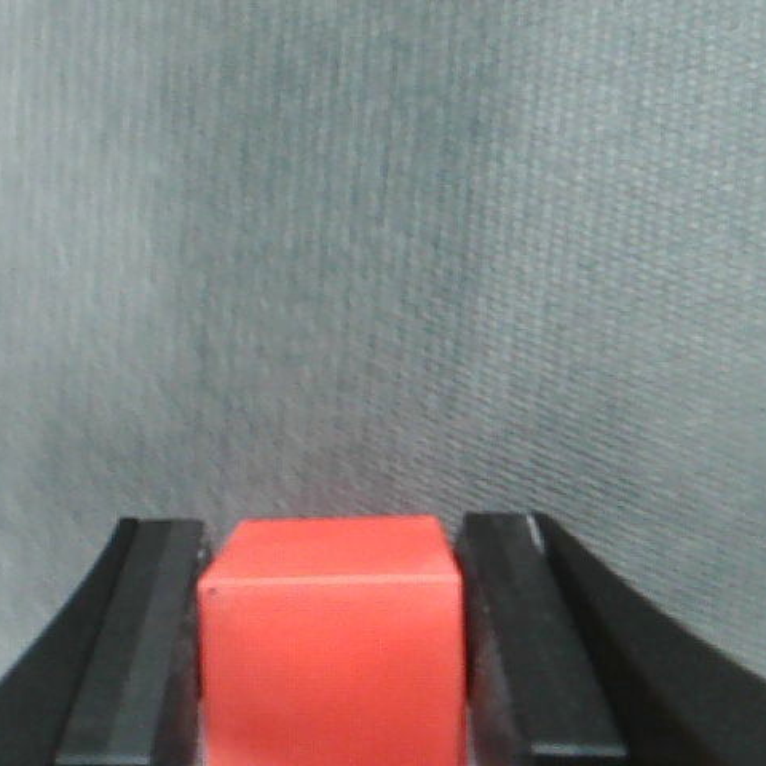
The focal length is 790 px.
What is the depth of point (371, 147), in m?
0.124
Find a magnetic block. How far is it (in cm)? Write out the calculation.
Pixel: (332, 653)
Edge pixels: (201, 641), (463, 641)
Apparent span = 463 − 201 = 262 px
Real span ≈ 3.2 cm
Distance from the camera = focal length × real span ÷ apparent span = 790 × 3.2 ÷ 262 = 9.6 cm
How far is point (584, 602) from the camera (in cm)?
8.7
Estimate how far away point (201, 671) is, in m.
0.097
